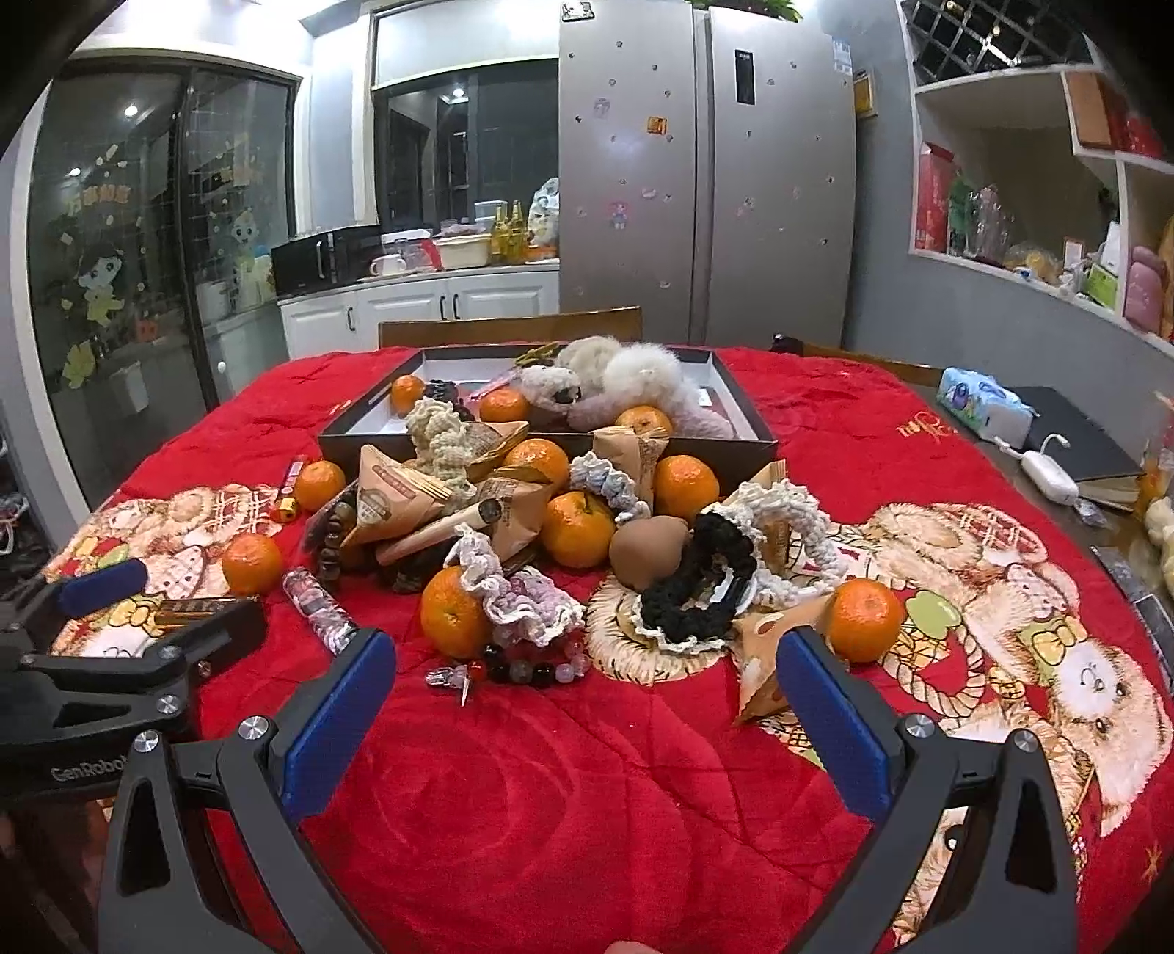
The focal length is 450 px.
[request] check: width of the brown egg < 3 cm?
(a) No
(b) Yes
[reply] (a) No
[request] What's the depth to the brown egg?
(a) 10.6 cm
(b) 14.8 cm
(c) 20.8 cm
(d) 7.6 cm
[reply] (c) 20.8 cm
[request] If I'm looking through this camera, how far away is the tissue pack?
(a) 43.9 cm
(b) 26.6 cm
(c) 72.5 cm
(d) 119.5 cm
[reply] (a) 43.9 cm
